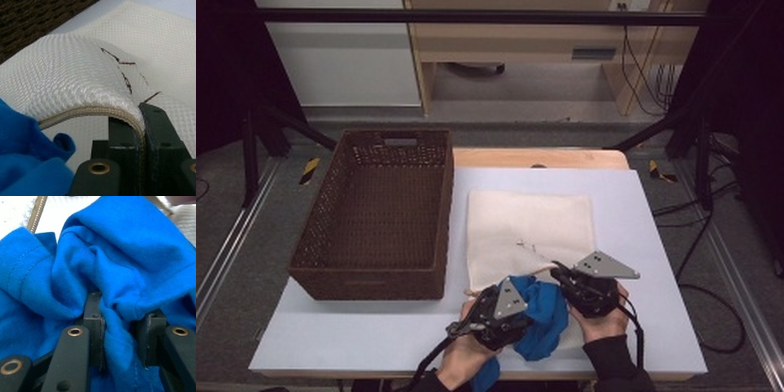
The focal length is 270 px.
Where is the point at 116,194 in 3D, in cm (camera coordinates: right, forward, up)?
(0.4, 6.1, -2.2)

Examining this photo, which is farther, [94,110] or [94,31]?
[94,31]

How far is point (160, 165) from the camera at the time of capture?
7.7 cm

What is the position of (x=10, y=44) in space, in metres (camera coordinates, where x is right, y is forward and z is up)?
(-0.094, 0.296, 0.057)

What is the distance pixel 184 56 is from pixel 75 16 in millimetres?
158

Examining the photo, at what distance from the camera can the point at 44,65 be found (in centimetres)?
16.4

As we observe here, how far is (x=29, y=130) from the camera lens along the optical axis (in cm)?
11.9

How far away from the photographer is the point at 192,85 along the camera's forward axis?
9.89 inches

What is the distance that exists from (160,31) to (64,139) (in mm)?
228

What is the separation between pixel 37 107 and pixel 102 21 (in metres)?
0.243

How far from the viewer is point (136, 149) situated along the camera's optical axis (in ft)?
0.270

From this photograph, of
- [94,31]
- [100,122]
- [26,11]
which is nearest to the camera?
[100,122]

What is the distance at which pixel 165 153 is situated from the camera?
7.7cm

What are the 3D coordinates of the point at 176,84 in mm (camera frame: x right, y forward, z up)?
(76, 253, 13)

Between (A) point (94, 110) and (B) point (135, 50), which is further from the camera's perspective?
(B) point (135, 50)

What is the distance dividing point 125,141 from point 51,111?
4.5 cm

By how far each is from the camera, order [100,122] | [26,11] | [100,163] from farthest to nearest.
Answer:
[26,11], [100,122], [100,163]

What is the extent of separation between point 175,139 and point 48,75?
8.6 cm

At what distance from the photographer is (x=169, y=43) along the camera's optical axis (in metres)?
0.300

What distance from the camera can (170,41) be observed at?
30.4 cm

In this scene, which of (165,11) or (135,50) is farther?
(165,11)

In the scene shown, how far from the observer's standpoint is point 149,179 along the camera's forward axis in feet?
0.269

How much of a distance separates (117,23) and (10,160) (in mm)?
267
